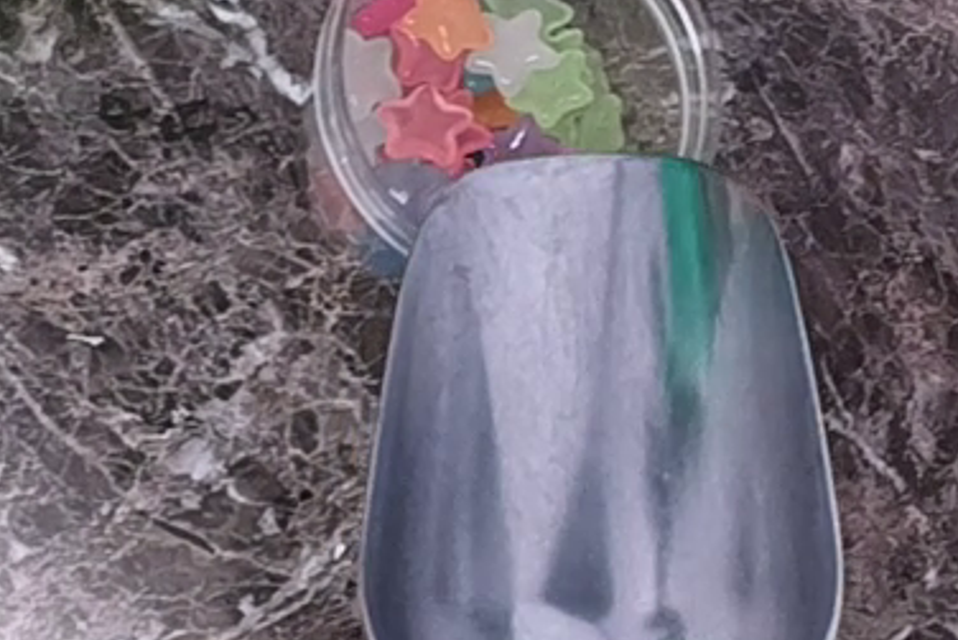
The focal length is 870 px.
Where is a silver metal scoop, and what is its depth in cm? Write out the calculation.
Location: (602, 559)
Endpoints: (363, 580), (839, 580)
Size in pixels = 839 - 363 = 476 px
True size ≈ 5.9 cm
Distance = focal length * true size / size in pixels = 870 * 5.9 / 476 = 10.8 cm
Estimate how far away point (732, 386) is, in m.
0.114
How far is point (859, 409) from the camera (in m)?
0.280
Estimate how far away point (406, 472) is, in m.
0.109
